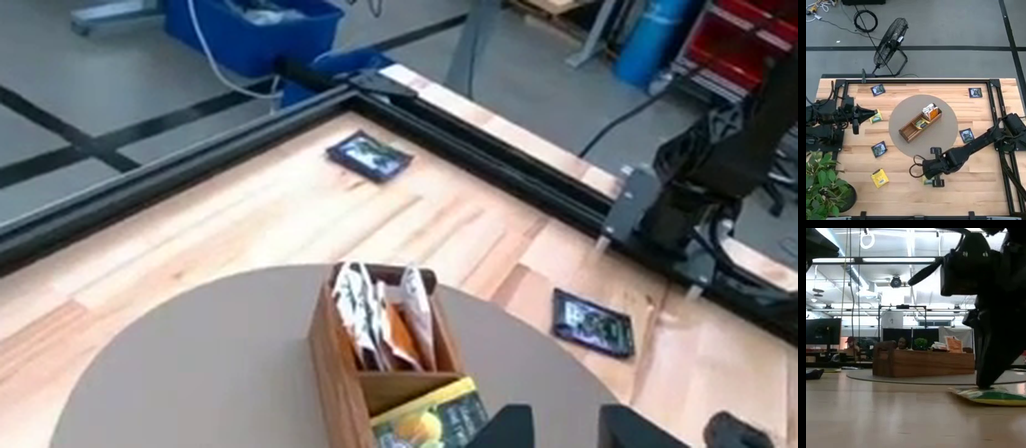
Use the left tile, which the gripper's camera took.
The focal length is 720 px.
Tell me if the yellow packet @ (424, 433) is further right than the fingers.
No.

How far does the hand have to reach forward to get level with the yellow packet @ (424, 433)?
10.4 inches.

